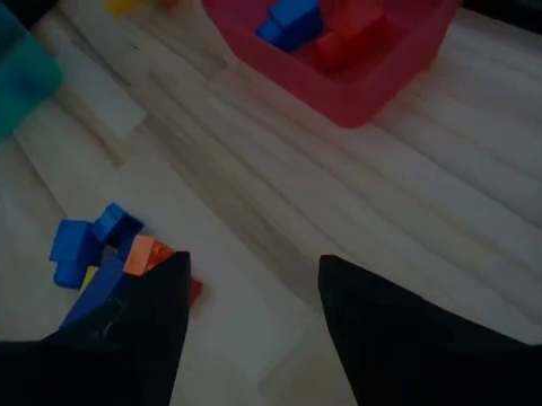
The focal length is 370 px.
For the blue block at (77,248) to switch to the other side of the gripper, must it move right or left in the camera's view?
right
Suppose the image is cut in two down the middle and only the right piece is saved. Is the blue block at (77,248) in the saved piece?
no
